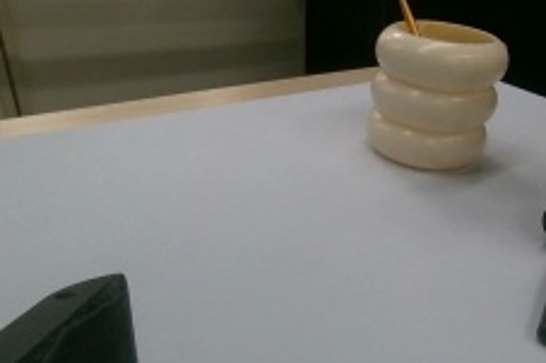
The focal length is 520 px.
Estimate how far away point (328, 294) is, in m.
0.282
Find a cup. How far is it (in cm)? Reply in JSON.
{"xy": [443, 66], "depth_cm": 37.2}
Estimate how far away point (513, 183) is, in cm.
42.1
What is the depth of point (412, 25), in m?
0.420
